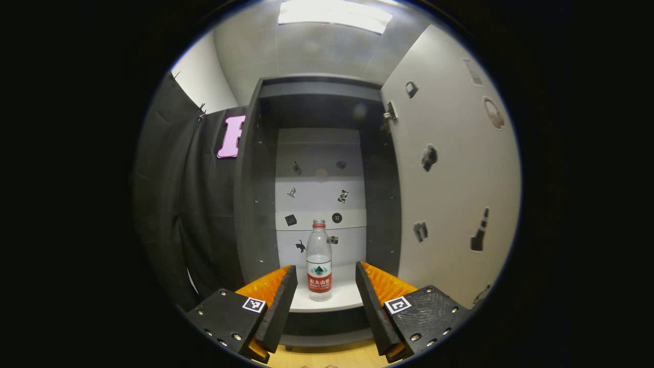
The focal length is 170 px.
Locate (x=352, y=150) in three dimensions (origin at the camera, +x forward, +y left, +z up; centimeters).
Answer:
(68.5, -12.0, 17.8)

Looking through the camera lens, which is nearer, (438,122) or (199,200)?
(438,122)

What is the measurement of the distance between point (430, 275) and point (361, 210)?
0.450 metres

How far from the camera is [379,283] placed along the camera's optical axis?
0.106m

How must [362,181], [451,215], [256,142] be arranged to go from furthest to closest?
[362,181], [256,142], [451,215]

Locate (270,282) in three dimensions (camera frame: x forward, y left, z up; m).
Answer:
(0.110, 0.047, -0.092)

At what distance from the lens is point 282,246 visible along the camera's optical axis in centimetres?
59.6

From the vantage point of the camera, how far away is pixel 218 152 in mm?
880

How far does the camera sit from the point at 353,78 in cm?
36.2

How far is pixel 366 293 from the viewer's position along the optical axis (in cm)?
10.0

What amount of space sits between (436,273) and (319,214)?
0.492 meters

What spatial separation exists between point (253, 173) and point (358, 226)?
47.8 cm

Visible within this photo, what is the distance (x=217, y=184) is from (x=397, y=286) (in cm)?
101.4

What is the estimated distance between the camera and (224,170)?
0.849 meters

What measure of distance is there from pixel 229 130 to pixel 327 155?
0.779 meters

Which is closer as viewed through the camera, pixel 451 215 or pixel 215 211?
pixel 451 215

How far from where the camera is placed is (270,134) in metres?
0.514

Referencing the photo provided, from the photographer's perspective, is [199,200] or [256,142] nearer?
[256,142]

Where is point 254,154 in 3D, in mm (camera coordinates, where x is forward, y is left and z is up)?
(364, 171, 88)

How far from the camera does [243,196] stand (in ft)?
0.970

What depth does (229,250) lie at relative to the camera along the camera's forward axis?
73.7 centimetres

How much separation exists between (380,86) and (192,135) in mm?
1352

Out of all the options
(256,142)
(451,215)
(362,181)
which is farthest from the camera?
(362,181)
